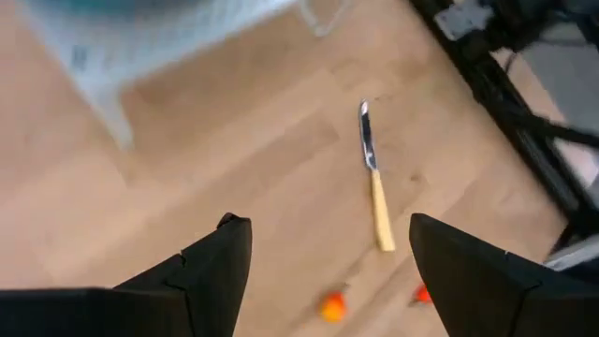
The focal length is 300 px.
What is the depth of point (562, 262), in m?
0.51
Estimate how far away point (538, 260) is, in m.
0.51
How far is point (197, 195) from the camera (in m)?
0.34
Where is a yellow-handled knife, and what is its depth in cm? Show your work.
Location: (379, 202)
Edge pixels: (360, 105), (387, 251)
Span in the image = sqrt((387 - 360)**2 + (251 - 105)**2) = 148 px
True span ~ 20.8 cm
Depth = focal length * true span / span in the image = 300 * 20.8 / 148 = 42.2 cm
